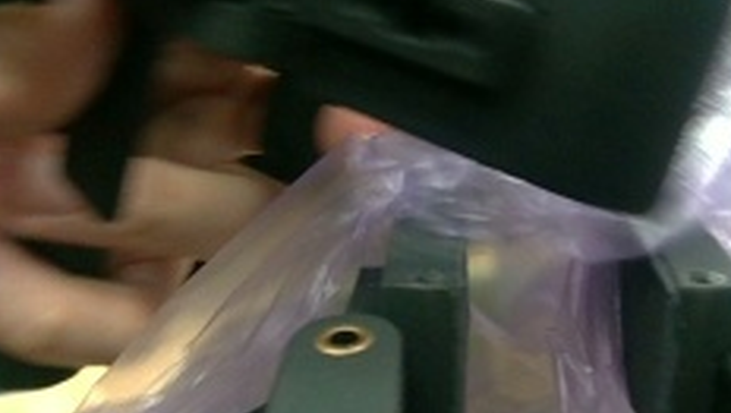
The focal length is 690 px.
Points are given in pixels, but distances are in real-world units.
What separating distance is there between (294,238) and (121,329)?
4.8 cm

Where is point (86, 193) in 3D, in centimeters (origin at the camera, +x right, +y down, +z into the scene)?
(-4.5, -0.2, 12.1)

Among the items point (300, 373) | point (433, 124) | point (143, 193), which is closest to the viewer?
point (300, 373)

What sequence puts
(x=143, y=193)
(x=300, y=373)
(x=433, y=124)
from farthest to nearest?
(x=143, y=193)
(x=433, y=124)
(x=300, y=373)

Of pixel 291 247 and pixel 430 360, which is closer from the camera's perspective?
pixel 430 360

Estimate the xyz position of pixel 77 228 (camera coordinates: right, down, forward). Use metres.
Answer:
(-0.048, 0.004, 0.126)

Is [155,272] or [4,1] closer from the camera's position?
[4,1]

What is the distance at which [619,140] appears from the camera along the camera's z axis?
0.082 metres

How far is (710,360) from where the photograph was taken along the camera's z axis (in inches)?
2.78

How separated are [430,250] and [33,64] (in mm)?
67

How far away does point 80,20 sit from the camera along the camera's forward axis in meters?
0.108

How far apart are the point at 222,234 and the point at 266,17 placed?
0.057 metres

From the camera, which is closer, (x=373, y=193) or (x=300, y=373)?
(x=300, y=373)

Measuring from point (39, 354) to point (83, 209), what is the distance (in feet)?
0.096

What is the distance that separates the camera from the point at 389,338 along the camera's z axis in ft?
0.233

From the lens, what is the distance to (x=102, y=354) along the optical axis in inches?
5.34

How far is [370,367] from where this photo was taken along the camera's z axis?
0.068m

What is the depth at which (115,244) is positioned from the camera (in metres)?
0.133

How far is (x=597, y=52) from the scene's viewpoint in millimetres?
80

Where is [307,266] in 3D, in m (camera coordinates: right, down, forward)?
(-0.008, 0.009, 0.102)

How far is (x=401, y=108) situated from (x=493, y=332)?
0.108 feet

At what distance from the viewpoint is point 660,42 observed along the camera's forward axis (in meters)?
0.078

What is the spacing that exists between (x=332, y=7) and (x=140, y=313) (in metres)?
0.076
